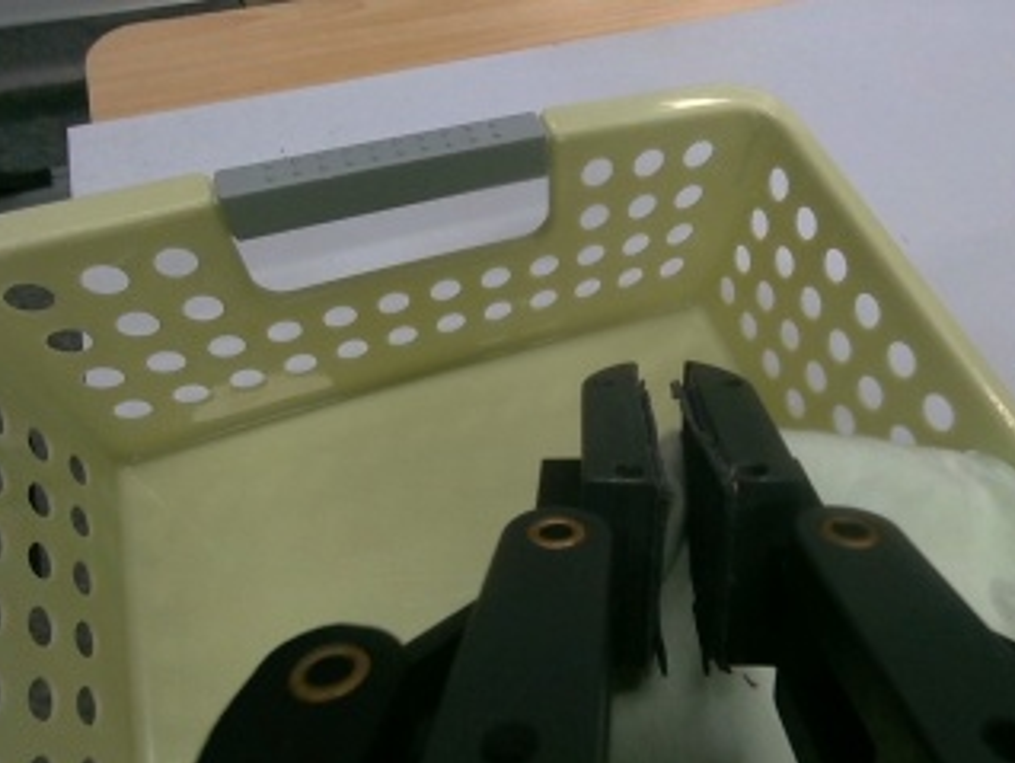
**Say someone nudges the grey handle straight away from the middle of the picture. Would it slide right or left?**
left

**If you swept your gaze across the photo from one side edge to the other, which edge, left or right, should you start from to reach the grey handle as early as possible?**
left

